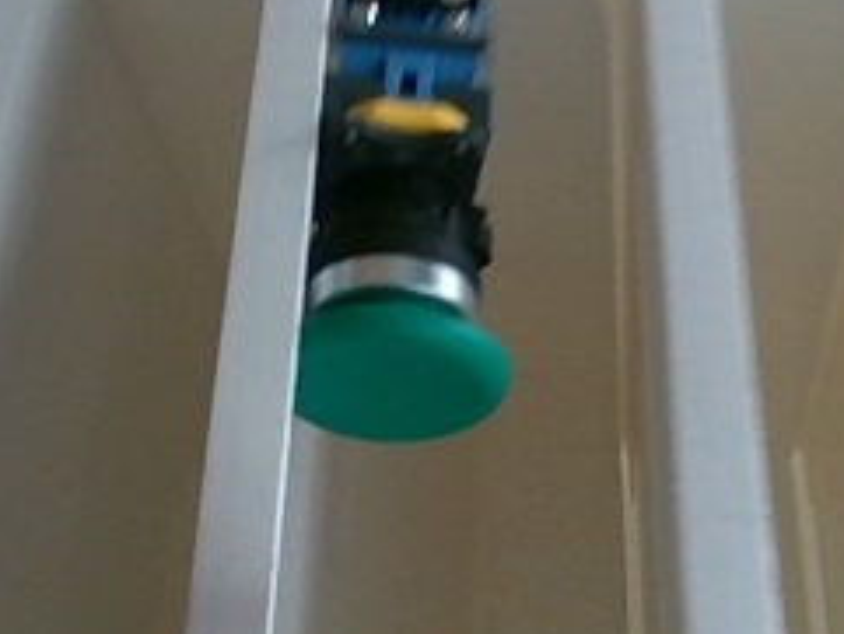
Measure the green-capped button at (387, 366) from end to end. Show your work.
Actual size ≈ 3.2 cm
Edges: (299, 366), (509, 366)
Size in pixels = 509 - 299 = 210 px
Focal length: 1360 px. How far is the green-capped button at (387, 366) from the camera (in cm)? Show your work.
Depth = focal length · actual size / size in pixels = 1360 · 3.2 / 210 = 20.7 cm
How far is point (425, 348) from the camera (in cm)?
20.1
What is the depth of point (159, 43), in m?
0.285
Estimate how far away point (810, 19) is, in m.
0.281
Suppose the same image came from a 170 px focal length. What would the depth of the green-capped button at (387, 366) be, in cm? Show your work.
Depth = focal length · actual size / size in pixels = 170 · 3.2 / 210 = 2.6 cm
